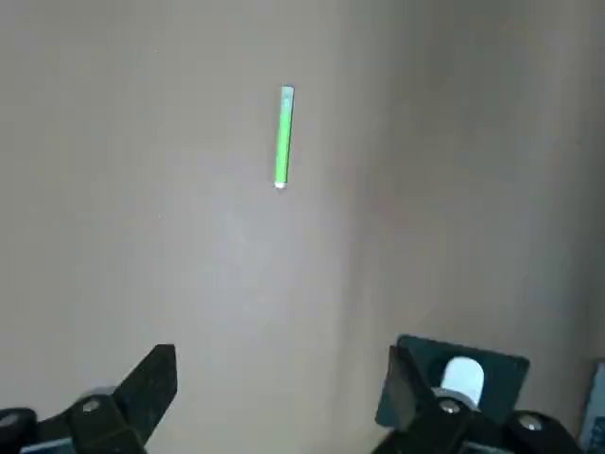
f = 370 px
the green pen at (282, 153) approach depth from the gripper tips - 36.5cm
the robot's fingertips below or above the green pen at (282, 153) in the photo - below
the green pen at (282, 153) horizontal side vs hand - left
